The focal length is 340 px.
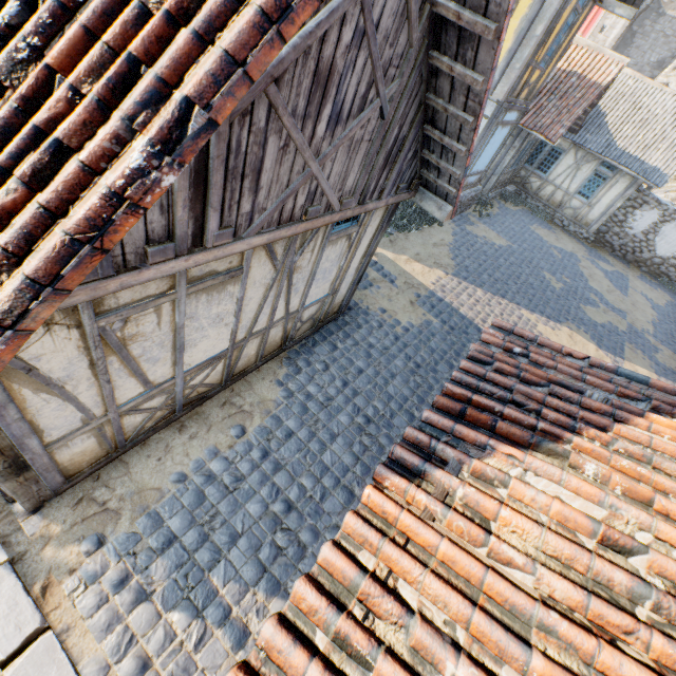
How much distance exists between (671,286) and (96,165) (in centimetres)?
2450

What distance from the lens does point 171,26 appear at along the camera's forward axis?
4.43ft

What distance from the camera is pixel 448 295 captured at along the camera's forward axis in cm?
966

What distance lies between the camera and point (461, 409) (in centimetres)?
242

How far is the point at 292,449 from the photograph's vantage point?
5.14 meters

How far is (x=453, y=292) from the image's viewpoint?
32.4 ft

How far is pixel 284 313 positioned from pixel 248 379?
133 cm

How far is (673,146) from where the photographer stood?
15477 millimetres

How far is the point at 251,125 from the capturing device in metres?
2.26

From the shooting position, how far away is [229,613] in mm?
3695

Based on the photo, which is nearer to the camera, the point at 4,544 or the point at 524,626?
the point at 524,626

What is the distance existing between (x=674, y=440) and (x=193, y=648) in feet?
15.2

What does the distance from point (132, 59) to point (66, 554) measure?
14.9 feet

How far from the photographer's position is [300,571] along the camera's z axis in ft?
13.6

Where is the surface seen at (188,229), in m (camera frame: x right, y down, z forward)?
(-1.08, -0.78, 2.45)

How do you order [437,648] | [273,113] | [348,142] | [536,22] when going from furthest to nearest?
[536,22] > [348,142] > [273,113] > [437,648]

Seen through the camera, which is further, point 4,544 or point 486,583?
point 4,544

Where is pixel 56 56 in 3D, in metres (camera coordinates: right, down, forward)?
(-1.20, -1.20, 1.44)

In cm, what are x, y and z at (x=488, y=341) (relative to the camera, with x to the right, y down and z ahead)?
(143, 4, 321)

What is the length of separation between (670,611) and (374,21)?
152 inches

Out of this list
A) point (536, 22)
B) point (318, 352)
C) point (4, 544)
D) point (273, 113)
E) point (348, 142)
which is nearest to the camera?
point (273, 113)

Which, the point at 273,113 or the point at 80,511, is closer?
the point at 273,113

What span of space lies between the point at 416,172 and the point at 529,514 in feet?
14.8
